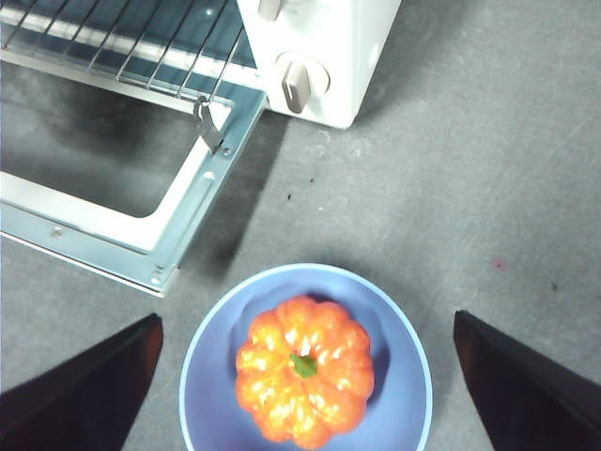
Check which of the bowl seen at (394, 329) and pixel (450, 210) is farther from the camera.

pixel (450, 210)

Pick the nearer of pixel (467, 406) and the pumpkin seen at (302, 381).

pumpkin seen at (302, 381)

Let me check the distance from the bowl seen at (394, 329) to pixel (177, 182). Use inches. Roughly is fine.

7

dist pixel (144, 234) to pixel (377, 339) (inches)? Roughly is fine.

7

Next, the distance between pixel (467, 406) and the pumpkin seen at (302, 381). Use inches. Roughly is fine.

5

